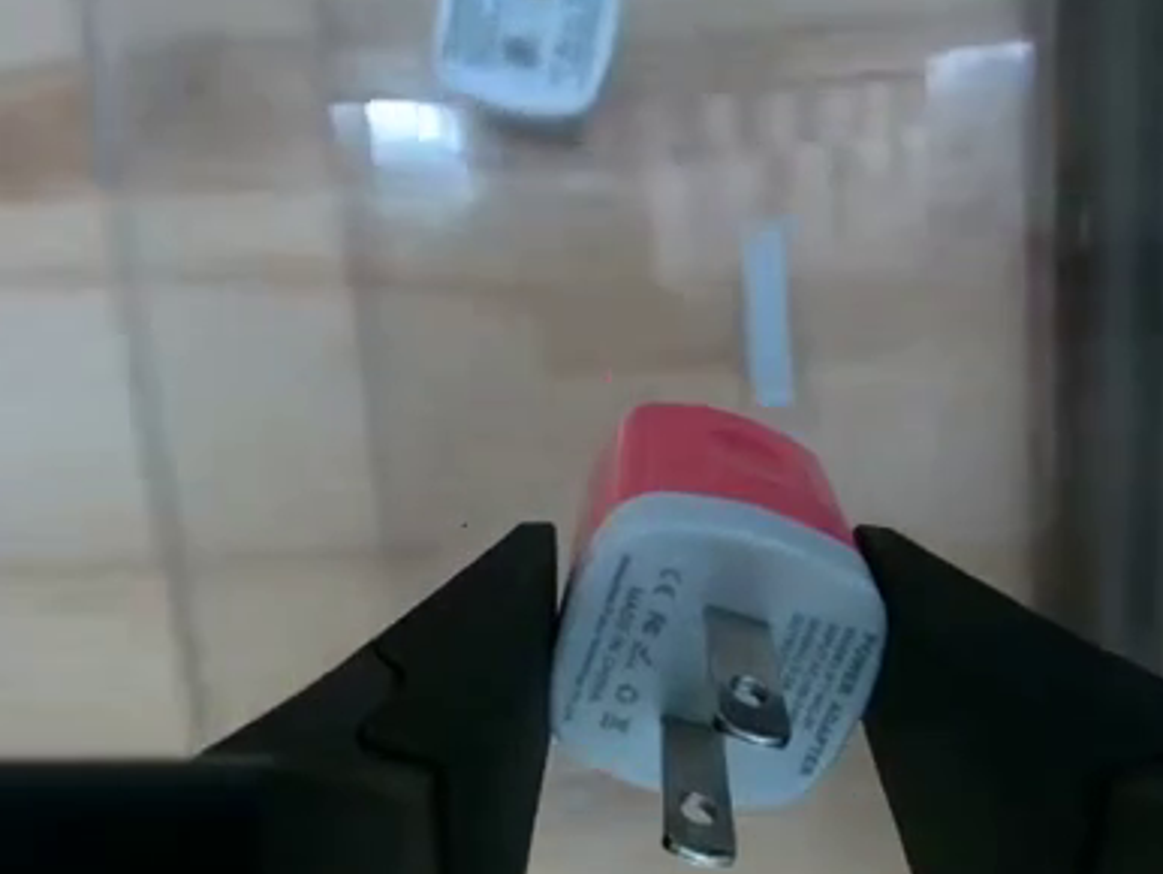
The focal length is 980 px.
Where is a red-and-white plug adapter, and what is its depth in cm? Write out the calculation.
Location: (721, 631)
Edges: (565, 607), (875, 670)
Size in pixels = √((875 − 565)² + (670 − 607)²) = 316 px
Real size ≈ 2.9 cm
Depth = focal length × real size / size in pixels = 980 × 2.9 / 316 = 9.0 cm
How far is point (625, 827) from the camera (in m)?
0.229
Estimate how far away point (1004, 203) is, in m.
0.209
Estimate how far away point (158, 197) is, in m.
0.202
